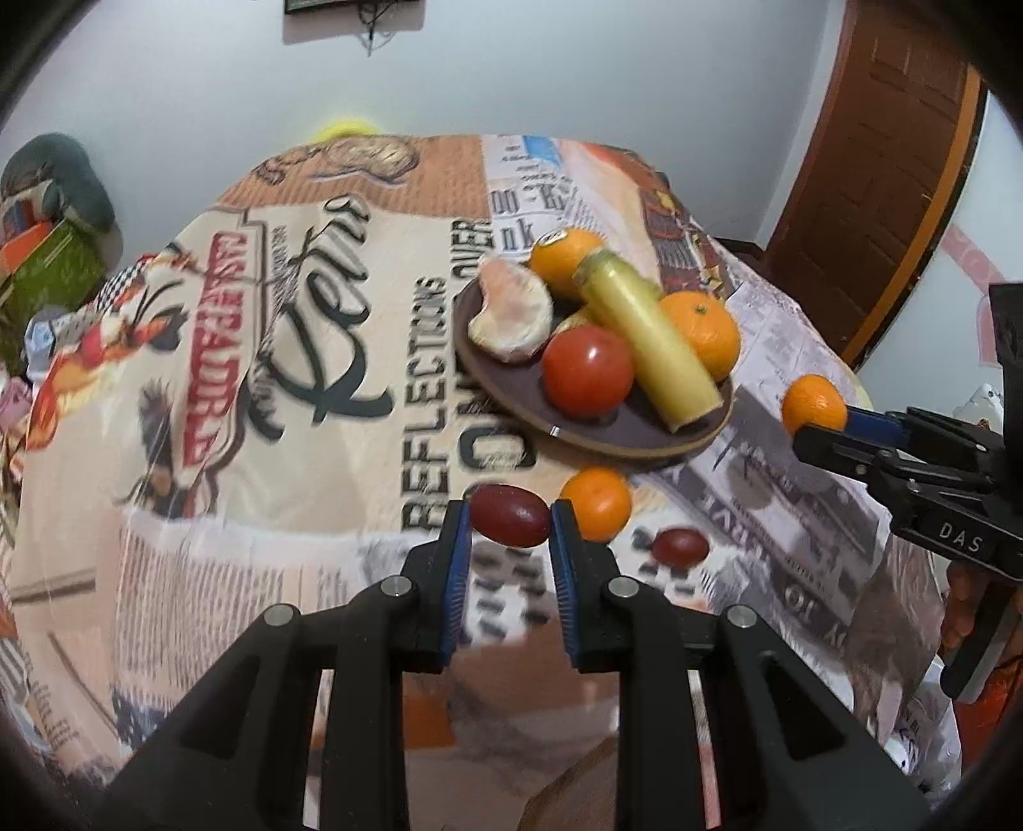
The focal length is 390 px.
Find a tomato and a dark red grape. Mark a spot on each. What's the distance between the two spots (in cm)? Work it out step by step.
Tomato: pixel (589, 372), depth ≈ 18.9 cm
Dark red grape: pixel (509, 514), depth ≈ 11.5 cm
Difference in the image plane ≈ 6.3 cm
Depth difference = 18.9 − 11.5 = 7.4 cm
Distance = √(difference in the image plane² + depth difference²) = √(6.3² + 7.4²) = 9.7 cm
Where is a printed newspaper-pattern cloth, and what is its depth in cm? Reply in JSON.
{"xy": [319, 357], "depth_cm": 22.5}
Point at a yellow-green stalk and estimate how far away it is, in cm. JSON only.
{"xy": [646, 336], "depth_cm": 20.1}
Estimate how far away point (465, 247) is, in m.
0.339
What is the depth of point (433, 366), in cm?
23.0
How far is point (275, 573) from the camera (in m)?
0.141
